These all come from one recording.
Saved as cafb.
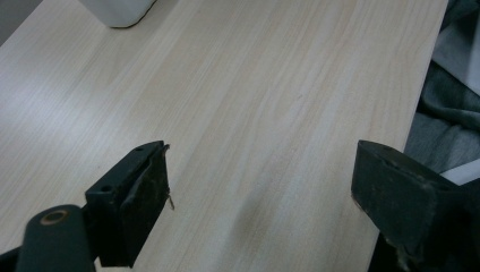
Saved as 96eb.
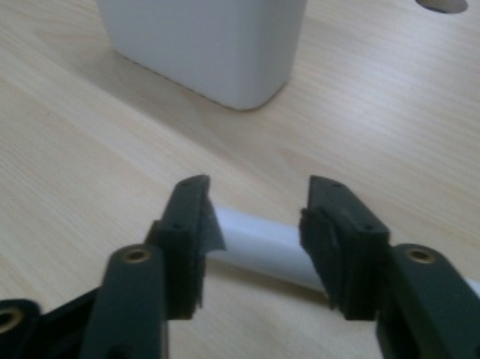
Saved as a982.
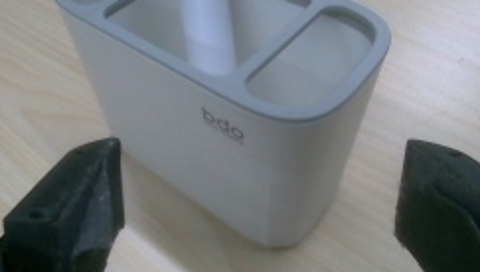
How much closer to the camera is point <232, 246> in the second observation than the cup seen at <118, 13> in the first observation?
107 mm
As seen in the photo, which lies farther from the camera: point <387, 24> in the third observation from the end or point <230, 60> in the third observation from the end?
Point <230, 60> in the third observation from the end
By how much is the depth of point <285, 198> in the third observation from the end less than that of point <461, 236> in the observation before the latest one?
44 mm
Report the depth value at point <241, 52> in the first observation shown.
189 mm
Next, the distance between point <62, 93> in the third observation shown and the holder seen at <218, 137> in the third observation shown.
184 mm
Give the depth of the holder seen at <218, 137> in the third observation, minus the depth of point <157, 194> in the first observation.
83 mm
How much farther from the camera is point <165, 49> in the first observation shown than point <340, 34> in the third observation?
36 mm
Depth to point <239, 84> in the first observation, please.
176 mm
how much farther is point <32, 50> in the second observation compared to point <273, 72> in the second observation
53 mm
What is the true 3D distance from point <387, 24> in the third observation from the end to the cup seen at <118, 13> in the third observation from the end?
251 mm
